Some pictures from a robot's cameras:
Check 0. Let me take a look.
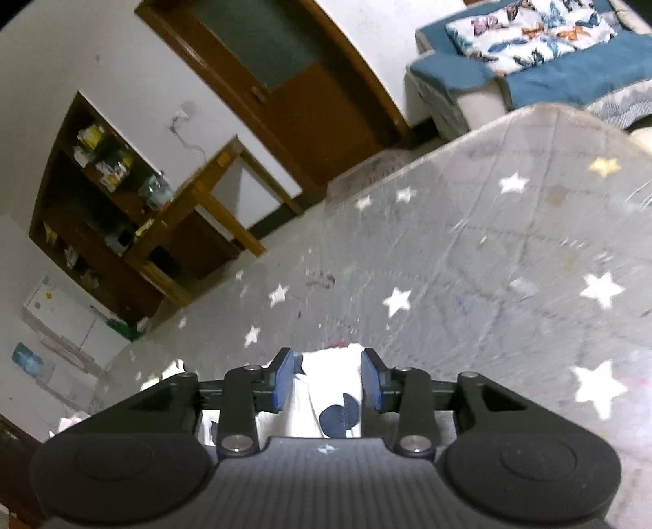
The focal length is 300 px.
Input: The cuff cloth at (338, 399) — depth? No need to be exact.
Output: Around 14 cm.
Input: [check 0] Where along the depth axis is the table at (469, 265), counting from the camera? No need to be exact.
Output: Around 19 cm.
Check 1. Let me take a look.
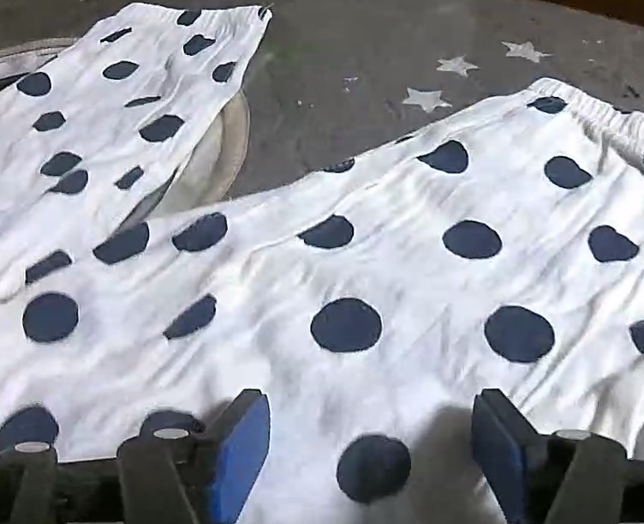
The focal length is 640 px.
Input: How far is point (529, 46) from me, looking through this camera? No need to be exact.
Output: Around 36 cm.
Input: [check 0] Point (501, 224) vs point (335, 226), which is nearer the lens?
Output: Point (501, 224).
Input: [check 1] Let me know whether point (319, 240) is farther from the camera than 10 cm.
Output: Yes.
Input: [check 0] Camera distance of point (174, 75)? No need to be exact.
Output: Around 151 cm.
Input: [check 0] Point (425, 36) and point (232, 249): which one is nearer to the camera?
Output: Point (425, 36).
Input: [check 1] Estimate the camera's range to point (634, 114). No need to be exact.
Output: Around 28 cm.
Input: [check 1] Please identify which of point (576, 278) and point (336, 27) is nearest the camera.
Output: Point (576, 278).
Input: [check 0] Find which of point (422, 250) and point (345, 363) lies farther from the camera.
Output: Point (422, 250).
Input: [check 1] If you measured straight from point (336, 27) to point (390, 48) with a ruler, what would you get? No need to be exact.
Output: Around 5 cm.
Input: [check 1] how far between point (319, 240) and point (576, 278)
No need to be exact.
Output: Around 9 cm.
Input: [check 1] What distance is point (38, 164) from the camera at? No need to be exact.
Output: Around 28 cm.
